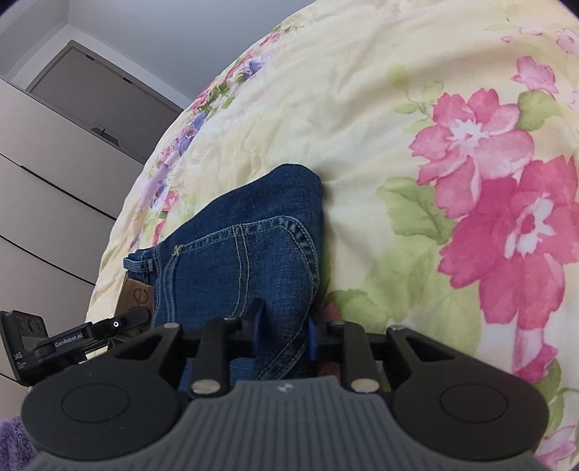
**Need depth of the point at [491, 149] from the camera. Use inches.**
3.8

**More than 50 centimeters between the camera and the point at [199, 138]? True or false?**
False

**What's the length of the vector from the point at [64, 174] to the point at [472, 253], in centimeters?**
207.4

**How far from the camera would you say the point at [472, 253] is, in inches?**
3.7

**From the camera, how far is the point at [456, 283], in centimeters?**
9.4

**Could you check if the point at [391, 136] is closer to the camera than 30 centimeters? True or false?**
True

